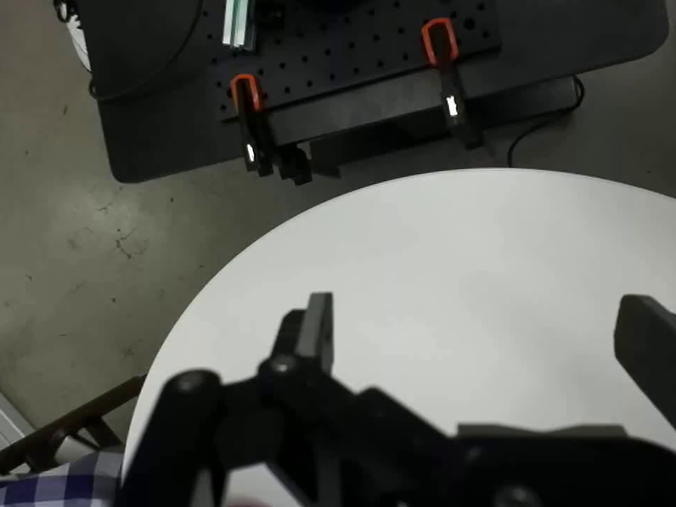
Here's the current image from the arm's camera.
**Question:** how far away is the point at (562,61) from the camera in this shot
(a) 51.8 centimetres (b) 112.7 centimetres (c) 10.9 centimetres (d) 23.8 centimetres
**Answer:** a

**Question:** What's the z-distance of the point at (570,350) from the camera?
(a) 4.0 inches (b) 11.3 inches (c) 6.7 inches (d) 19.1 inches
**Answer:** d

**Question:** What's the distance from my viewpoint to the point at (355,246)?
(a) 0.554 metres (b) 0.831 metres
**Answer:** a

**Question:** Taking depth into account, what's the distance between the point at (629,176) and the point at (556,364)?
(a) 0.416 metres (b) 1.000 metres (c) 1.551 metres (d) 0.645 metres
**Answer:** b

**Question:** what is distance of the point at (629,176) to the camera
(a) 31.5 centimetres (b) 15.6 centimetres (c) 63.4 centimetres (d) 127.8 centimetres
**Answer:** d

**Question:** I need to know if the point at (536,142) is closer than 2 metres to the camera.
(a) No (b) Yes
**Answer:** b

